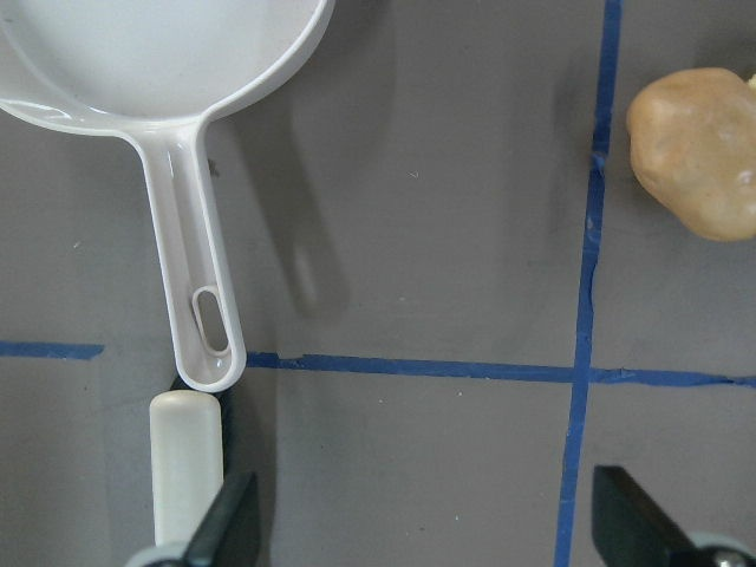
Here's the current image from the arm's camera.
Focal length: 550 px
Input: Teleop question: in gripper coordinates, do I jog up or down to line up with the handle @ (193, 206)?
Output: up
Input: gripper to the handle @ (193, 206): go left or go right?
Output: left
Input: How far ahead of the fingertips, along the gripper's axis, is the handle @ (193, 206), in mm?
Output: 114 mm
